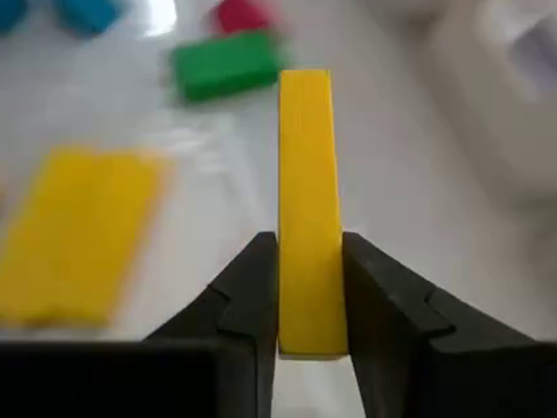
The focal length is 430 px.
[request] Before the grasp: does the yellow bar at (311, 303) fit within a 2.7 cm grip aperture? (yes/no)
[reply] Yes
[request] Can you tell me which is farther away, the red block at (241, 11) or the yellow bar at (311, 303)?
[reply] The red block
